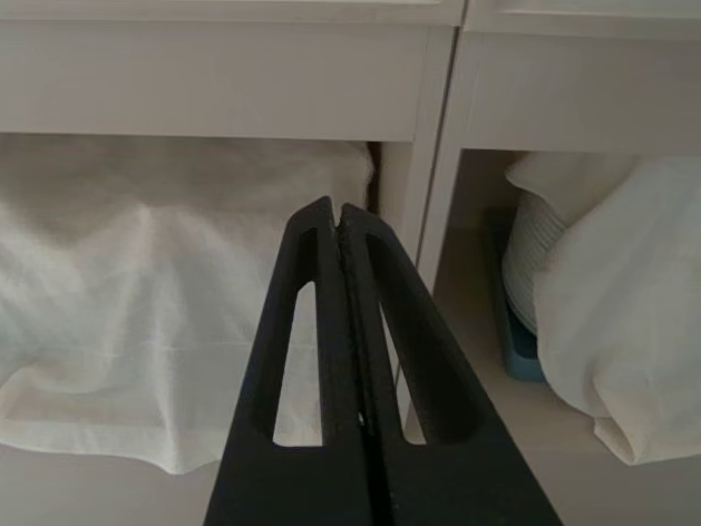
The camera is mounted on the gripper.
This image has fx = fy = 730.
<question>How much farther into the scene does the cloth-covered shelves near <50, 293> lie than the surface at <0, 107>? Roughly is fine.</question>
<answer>~259 mm</answer>
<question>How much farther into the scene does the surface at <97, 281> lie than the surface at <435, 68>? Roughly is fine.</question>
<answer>~260 mm</answer>
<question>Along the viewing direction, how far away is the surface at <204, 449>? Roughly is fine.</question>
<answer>~771 mm</answer>
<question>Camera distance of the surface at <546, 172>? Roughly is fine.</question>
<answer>~728 mm</answer>
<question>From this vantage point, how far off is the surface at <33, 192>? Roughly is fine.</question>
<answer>~713 mm</answer>
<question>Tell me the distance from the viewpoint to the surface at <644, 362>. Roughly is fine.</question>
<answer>~792 mm</answer>
